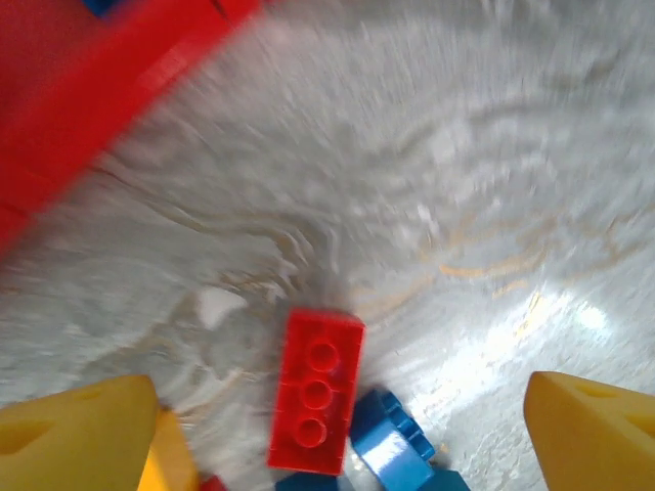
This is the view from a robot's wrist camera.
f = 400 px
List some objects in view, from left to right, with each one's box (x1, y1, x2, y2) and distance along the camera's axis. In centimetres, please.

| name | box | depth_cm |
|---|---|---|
| red plastic box | [0, 0, 260, 253] | 13.3 |
| yellow toy brick | [138, 410, 200, 491] | 16.1 |
| red toy brick | [268, 309, 364, 476] | 16.4 |
| blue toy brick | [350, 390, 435, 491] | 15.8 |

